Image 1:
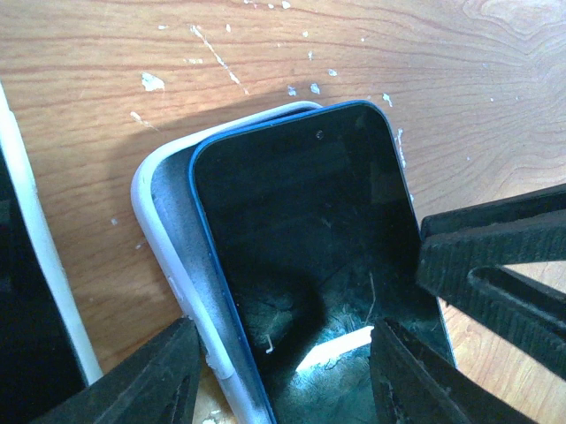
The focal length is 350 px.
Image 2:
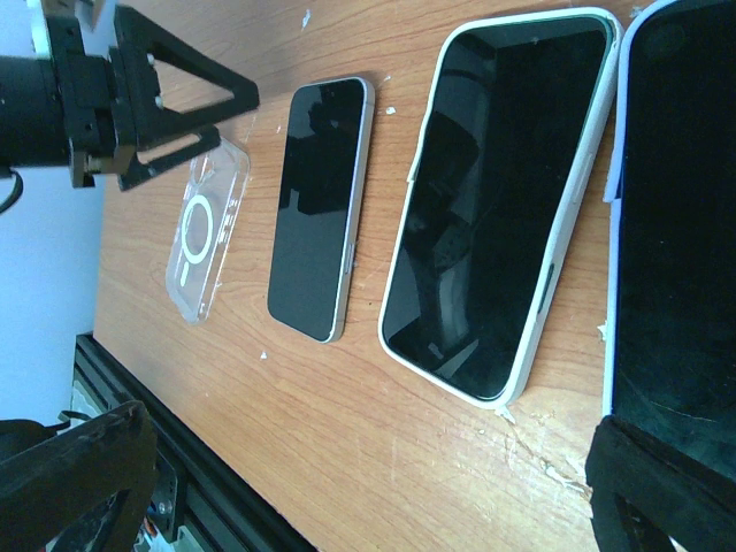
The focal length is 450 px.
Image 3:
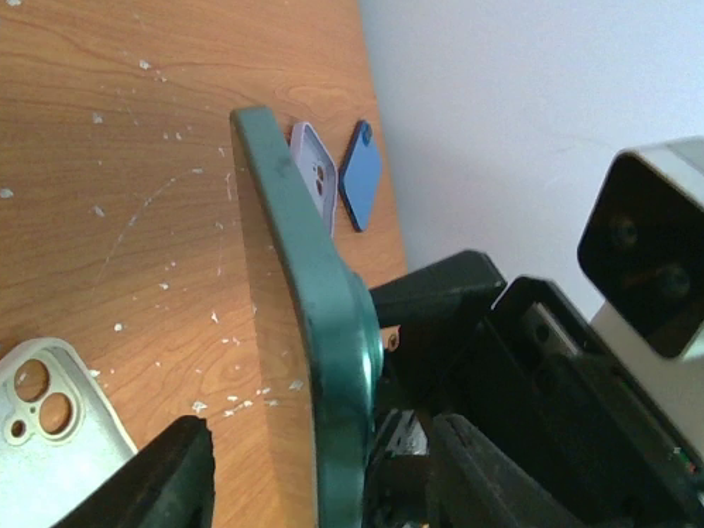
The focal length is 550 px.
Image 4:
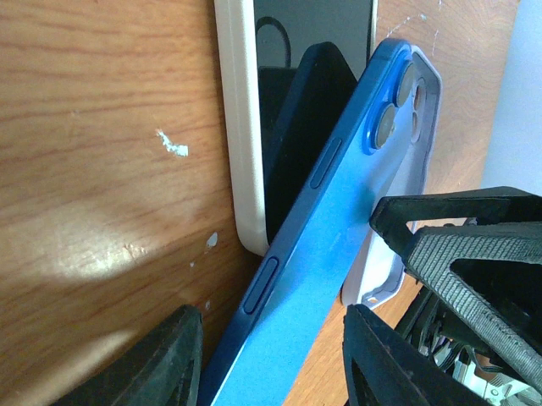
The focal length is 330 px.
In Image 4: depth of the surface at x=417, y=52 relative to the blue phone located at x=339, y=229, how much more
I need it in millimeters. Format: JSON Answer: {"answer_mm": 56}
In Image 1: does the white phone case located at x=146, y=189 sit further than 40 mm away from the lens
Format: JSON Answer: {"answer": true}
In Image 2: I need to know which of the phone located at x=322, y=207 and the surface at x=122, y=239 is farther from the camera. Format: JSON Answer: {"answer": "surface at x=122, y=239"}
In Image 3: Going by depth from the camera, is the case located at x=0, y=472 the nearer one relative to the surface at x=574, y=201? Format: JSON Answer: {"answer": true}
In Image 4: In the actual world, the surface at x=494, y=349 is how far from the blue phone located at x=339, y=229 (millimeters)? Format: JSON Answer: {"answer_mm": 72}
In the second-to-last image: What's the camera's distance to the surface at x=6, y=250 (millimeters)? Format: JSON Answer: {"answer_mm": 205}
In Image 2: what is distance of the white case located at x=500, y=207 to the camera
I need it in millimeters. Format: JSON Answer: {"answer_mm": 175}
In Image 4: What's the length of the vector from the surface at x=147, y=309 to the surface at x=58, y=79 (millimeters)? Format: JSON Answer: {"answer_mm": 58}
